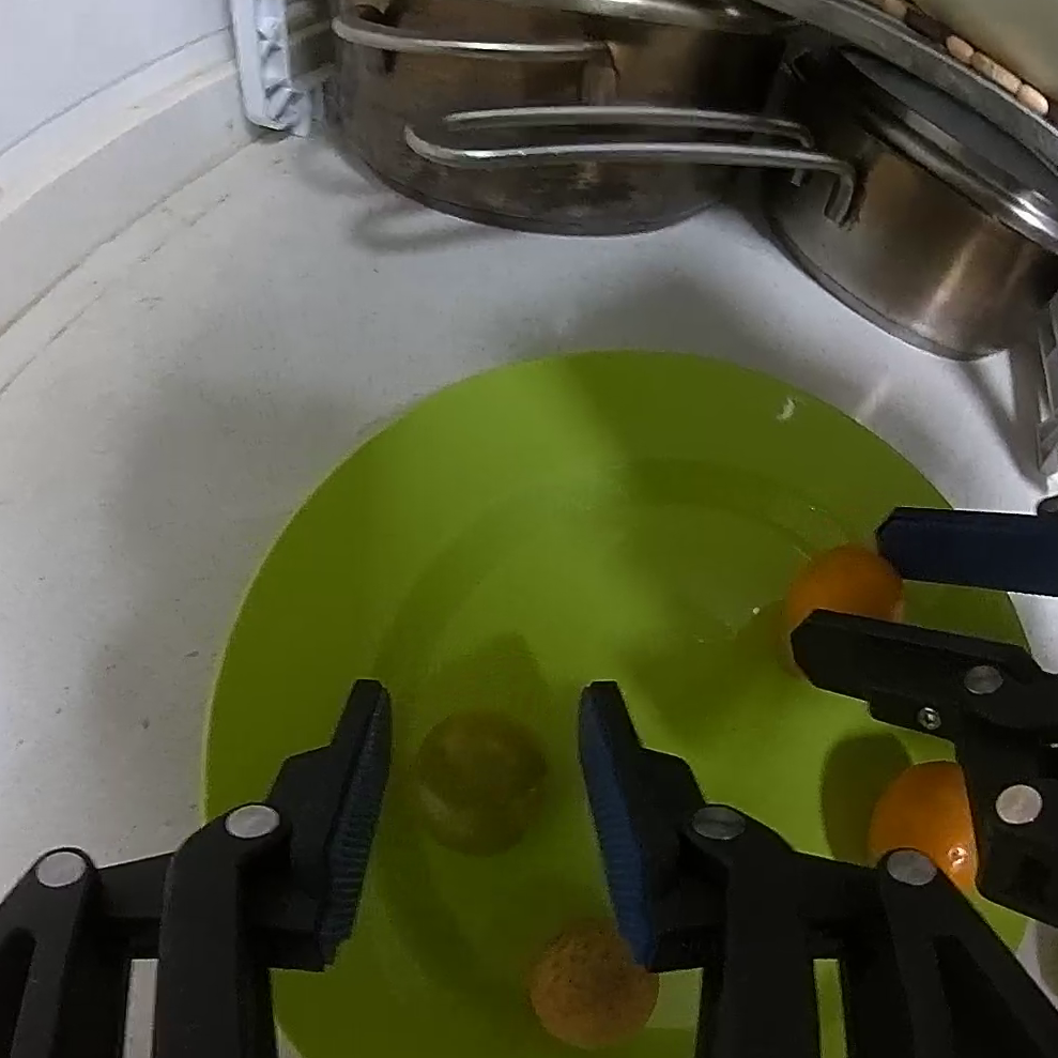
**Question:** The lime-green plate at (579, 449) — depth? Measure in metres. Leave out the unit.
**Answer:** 0.177

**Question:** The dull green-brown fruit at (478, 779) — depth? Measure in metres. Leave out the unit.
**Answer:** 0.122

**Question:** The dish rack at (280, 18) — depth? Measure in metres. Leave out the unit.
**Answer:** 0.209

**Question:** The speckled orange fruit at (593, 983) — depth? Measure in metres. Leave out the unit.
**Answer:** 0.101

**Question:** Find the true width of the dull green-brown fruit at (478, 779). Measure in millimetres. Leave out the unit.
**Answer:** 27

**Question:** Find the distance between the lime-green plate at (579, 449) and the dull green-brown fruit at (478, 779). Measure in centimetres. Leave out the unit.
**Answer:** 9.3

